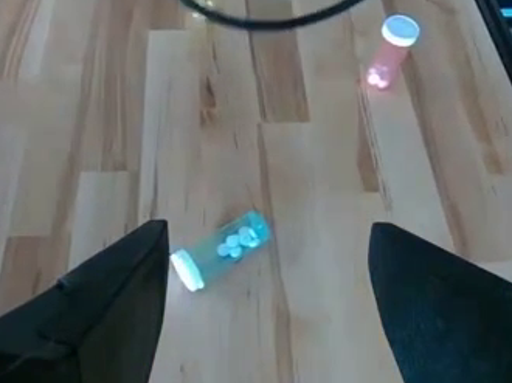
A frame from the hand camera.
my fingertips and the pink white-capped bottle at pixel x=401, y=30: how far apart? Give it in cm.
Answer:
31.4cm
